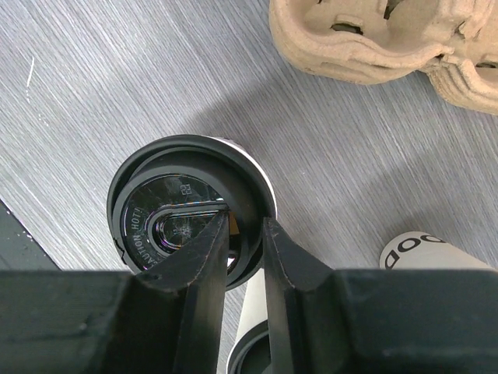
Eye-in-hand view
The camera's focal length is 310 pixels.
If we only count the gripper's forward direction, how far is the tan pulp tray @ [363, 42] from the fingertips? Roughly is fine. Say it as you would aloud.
Eighty-eight millimetres.

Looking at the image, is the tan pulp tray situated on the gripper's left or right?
Right.

